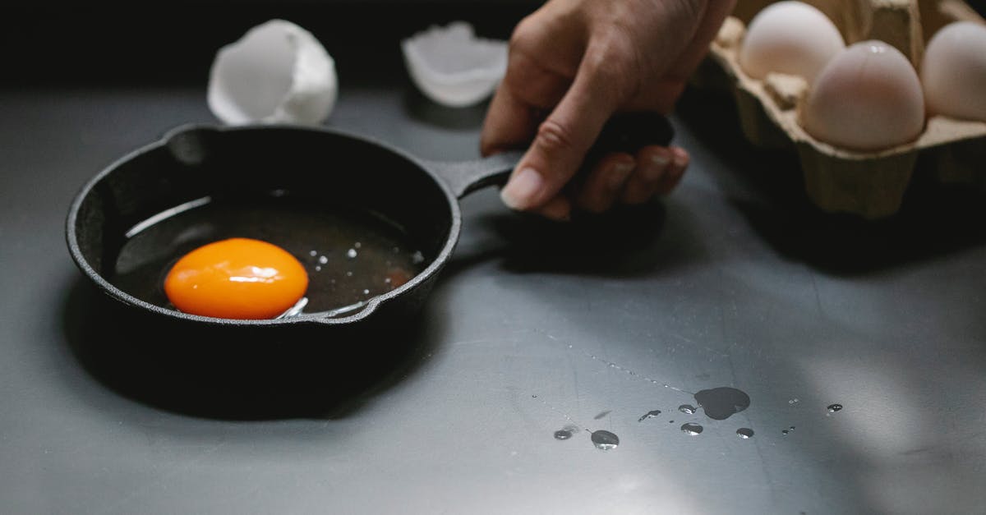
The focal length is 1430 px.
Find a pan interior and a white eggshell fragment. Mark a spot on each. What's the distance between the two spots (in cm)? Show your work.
Pan interior: pixel (268, 202), depth: about 48.5 cm
White eggshell fragment: pixel (273, 78), depth: about 52.3 cm
Offset across the image: about 4.7 cm
Depth offset = 52.3 - 48.5 = 3.8 cm
Total distance = sqrt(offset across the image^2 + depth offset^2) = sqrt(4.7^2 + 3.8^2) = 6.0 cm
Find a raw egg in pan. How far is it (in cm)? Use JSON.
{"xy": [237, 280], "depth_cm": 42.9}
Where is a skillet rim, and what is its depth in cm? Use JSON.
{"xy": [263, 322], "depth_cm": 38.6}
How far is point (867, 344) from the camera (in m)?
0.443
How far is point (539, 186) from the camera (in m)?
0.469
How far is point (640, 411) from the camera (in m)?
0.415
